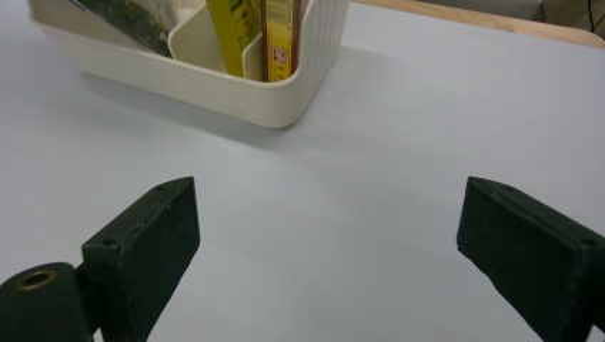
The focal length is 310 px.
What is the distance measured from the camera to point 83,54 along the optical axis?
23.7cm

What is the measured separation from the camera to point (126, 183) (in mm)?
205

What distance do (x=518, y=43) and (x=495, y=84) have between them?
0.08 metres

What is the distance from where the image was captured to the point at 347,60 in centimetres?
28.1

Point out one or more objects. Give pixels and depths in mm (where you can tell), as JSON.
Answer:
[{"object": "cream ribbed bin", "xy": [236, 89], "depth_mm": 194}, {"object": "small yellow-red box", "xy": [280, 36], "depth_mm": 189}, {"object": "yellow box", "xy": [230, 33], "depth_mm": 188}, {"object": "clear plastic packet", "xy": [121, 17]}]

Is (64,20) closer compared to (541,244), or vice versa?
(541,244)

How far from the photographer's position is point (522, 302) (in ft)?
0.23

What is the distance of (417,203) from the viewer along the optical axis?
0.20 metres

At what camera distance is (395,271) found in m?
0.17

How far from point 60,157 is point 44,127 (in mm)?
38

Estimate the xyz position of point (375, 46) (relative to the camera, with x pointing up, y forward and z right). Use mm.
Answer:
(119, 293, 71)

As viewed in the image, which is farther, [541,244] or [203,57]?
[203,57]

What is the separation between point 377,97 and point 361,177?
82 millimetres

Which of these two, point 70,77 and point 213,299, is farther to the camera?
point 70,77

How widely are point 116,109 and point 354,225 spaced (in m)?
0.21

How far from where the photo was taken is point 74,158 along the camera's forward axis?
217 mm

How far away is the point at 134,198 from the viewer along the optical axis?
0.20 metres

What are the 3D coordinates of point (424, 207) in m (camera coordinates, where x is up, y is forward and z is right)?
(-0.023, 0.195, 0.078)
